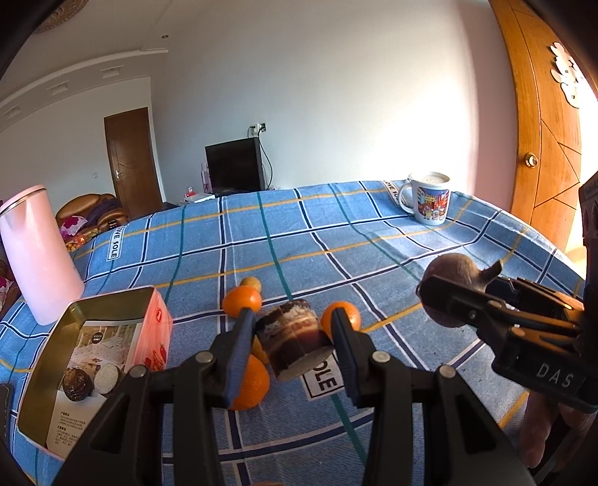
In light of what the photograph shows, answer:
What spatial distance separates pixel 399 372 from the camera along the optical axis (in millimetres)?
66

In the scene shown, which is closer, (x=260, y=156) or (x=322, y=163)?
(x=322, y=163)

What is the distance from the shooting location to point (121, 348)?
0.601ft

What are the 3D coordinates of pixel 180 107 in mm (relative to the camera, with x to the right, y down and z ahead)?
(-1496, -1976, 2302)

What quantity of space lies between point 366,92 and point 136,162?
4061 millimetres

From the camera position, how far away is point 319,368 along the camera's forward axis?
6.72 inches

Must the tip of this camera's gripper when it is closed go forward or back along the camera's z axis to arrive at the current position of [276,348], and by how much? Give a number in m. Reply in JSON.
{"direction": "back", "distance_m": 0.029}

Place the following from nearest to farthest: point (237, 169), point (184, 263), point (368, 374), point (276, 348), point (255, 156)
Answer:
point (368, 374), point (276, 348), point (184, 263), point (255, 156), point (237, 169)

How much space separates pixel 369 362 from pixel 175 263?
1.137 ft

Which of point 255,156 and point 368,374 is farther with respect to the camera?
point 255,156

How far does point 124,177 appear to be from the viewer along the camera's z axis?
3138mm

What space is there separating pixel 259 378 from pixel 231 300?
99 mm

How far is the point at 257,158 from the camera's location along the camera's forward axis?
4.986 feet

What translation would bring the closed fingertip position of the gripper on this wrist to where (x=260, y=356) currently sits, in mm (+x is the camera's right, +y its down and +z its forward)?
(-25, 46, 39)

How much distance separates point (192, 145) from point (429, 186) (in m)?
2.841

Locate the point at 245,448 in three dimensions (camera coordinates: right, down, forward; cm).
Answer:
(-3.1, 12.9, 11.0)

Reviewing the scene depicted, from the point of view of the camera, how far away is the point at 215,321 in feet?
0.742

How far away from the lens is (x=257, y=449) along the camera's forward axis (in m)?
0.110

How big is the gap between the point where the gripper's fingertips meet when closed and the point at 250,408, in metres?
0.085

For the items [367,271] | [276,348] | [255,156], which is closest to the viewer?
[276,348]

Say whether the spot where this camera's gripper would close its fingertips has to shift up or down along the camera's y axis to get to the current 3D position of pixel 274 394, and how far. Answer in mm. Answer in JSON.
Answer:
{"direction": "down", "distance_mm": 71}

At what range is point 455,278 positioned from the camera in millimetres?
110

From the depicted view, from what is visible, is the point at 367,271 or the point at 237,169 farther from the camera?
the point at 237,169

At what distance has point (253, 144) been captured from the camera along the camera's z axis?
58.09 inches

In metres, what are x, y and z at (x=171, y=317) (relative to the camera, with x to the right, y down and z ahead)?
(-0.137, 0.070, 0.226)

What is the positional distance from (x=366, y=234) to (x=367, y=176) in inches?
39.27

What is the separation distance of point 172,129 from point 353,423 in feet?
12.138
